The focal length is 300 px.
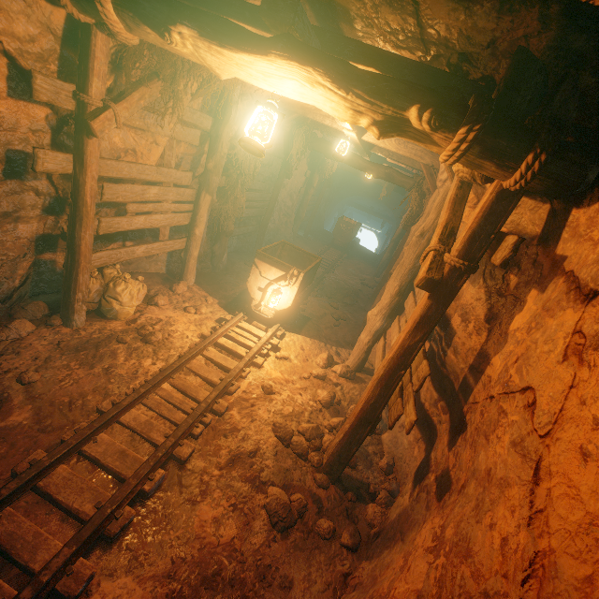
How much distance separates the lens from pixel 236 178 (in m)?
6.73

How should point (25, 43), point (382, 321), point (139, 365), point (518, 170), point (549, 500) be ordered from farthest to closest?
point (382, 321) > point (139, 365) > point (25, 43) > point (518, 170) > point (549, 500)

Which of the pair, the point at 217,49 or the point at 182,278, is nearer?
the point at 217,49

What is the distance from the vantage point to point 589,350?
4.97 ft

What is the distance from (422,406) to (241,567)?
8.92ft

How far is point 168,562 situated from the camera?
8.14 ft

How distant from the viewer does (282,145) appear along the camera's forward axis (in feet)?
30.7

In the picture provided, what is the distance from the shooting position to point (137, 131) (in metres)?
4.33

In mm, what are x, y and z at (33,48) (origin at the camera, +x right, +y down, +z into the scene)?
(-2636, -2488, 2965)

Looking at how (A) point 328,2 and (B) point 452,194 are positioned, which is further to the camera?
(B) point 452,194

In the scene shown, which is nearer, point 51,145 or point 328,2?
point 328,2

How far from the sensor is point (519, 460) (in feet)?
5.63

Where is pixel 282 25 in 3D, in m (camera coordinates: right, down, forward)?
(-0.13, -2.00, 2.19)

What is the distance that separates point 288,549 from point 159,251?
503 centimetres

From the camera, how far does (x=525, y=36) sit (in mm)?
2025

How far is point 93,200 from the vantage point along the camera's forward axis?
3742 millimetres

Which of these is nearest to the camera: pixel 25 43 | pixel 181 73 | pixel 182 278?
pixel 25 43

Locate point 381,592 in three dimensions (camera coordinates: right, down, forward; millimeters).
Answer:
(584, 2093, 2137)

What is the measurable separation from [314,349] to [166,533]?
406cm

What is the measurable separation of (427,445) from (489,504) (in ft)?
6.90

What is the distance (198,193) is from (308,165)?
7572 millimetres

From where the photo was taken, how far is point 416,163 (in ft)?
24.9

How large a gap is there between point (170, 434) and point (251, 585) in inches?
63.2
